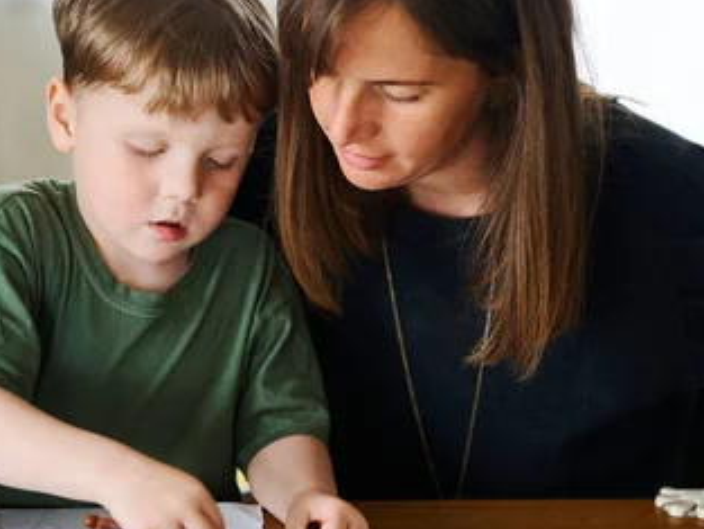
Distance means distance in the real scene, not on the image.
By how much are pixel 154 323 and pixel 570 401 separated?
0.38 meters

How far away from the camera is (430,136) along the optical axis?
120cm

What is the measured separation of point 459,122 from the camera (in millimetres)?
1229

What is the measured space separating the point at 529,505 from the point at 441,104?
1.02 feet

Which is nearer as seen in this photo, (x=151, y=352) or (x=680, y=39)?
(x=151, y=352)

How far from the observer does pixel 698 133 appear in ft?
13.4

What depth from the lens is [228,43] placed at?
3.94 feet

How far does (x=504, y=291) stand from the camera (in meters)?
1.30

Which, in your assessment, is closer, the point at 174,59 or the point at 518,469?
the point at 174,59

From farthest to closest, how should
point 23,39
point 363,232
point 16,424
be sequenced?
1. point 23,39
2. point 363,232
3. point 16,424

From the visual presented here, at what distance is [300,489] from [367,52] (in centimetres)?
32

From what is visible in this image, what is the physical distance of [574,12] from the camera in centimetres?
124

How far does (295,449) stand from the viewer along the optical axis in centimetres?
123

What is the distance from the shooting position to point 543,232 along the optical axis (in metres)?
1.27

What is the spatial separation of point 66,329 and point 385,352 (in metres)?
0.31

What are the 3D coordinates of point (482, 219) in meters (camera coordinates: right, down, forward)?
(0.11, -0.04, 1.35)

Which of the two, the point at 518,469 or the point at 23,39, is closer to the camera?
the point at 518,469

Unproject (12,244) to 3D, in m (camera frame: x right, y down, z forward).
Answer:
(-0.25, -0.02, 1.21)

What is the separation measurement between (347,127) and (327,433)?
251 millimetres

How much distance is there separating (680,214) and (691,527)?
12.9 inches

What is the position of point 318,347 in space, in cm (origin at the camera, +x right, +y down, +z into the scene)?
(-3, 7, 143)

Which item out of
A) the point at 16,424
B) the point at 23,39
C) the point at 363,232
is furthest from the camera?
the point at 23,39

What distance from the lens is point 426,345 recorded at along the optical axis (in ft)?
4.61
